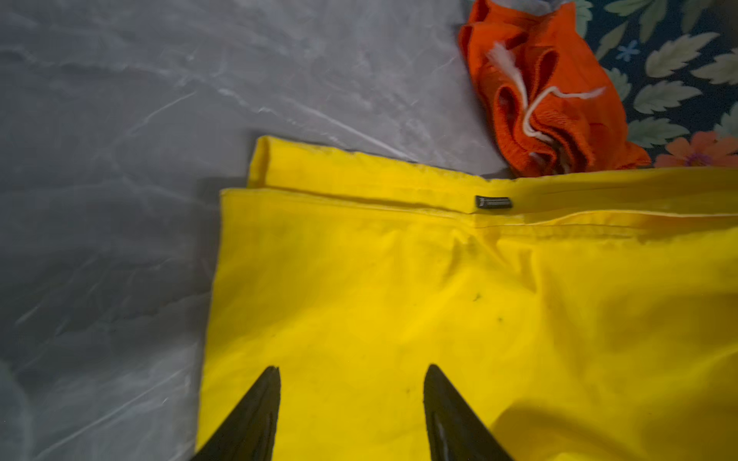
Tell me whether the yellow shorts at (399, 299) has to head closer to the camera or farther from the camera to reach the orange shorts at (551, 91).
Farther

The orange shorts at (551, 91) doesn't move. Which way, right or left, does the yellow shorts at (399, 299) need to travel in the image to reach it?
Right

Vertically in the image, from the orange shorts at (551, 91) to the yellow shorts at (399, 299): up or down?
Down

